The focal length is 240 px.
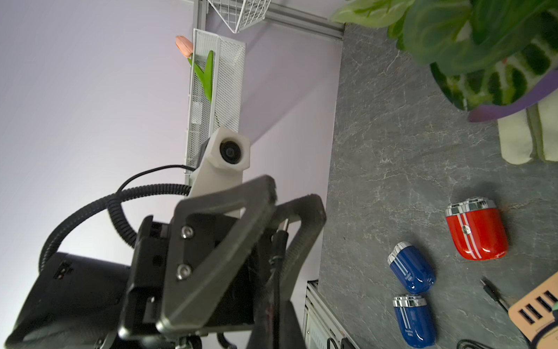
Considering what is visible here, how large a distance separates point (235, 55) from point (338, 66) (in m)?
0.364

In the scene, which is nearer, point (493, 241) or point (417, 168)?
point (493, 241)

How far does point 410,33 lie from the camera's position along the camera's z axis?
0.120m

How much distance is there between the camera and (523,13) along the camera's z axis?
9.3cm

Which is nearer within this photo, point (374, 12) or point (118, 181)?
point (374, 12)

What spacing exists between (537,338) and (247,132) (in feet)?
2.007

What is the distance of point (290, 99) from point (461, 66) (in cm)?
60.7

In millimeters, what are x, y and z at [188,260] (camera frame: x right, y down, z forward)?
(-47, 42, 120)

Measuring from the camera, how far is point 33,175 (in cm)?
52.3

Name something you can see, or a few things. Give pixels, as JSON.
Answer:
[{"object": "thin black cable", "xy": [279, 246]}]

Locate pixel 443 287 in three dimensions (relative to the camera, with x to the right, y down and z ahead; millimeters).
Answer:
(245, 158, 353)

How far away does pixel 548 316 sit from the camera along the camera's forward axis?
0.746 ft

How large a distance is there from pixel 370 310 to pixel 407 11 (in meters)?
0.518

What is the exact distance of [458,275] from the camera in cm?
33.5

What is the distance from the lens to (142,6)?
0.555m

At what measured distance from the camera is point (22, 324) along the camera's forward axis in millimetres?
139

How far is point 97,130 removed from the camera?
1.809 feet

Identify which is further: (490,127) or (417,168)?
(417,168)
